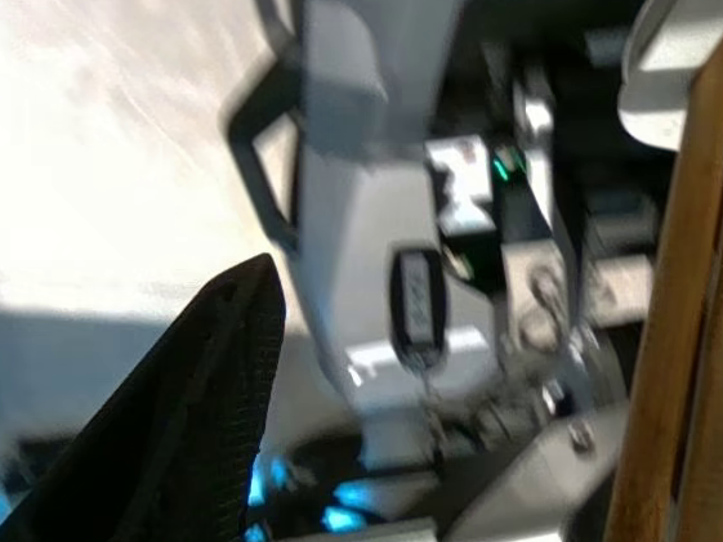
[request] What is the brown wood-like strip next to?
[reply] It's next to the blurry grey and white equipment, on its right side.
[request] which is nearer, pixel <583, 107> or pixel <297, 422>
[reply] pixel <583, 107>
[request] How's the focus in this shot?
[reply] Poor, most of it is blurry.
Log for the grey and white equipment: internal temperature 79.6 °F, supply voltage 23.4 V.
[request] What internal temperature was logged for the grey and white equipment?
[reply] The logged internal temperature was 79.6 °F.
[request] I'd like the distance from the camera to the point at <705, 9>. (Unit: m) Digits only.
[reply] 0.108
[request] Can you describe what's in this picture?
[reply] A blurry close-up of grey and white equipment with a dark oval-framed part on it, a dark ridged wedge at lower left and a brown wood-like strip along the right edge.
